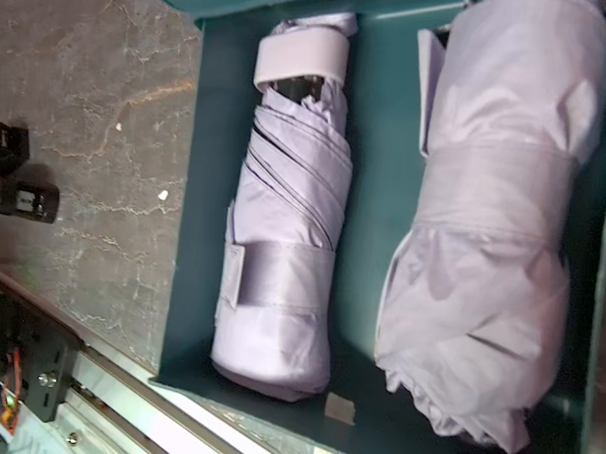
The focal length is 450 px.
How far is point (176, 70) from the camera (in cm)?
33.2
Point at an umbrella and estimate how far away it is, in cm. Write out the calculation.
Position in the image: (271, 353)
Endpoints: (267, 394), (308, 18)
Size in the image = sqrt((308 - 267)^2 + (394 - 18)^2) = 378 px
Real size ≈ 17.6 cm
Depth = focal length * real size / size in the image = 450 * 17.6 / 378 = 21.0 cm
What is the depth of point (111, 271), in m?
0.35
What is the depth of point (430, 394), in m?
0.16
